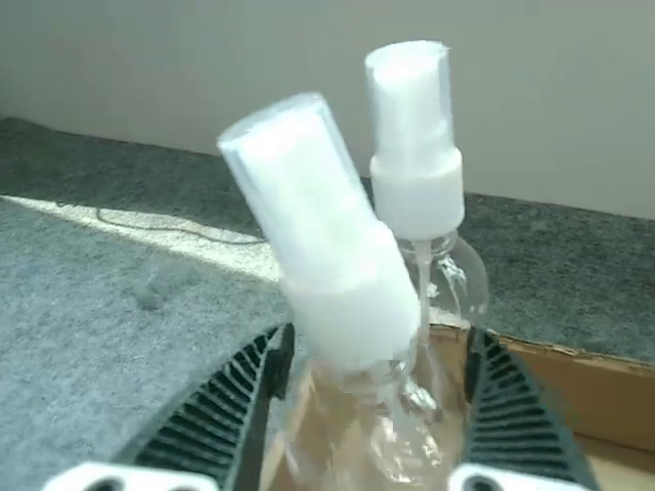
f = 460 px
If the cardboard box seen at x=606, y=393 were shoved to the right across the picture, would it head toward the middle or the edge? the edge
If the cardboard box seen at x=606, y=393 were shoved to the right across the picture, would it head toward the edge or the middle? the edge
